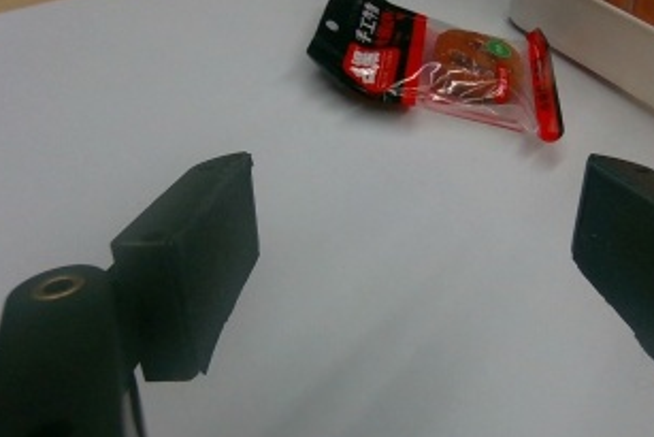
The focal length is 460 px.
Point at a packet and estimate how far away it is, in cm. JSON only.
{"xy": [412, 60], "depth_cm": 28.0}
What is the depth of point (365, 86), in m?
0.26
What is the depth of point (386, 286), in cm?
19.9
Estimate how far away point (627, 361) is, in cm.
19.9
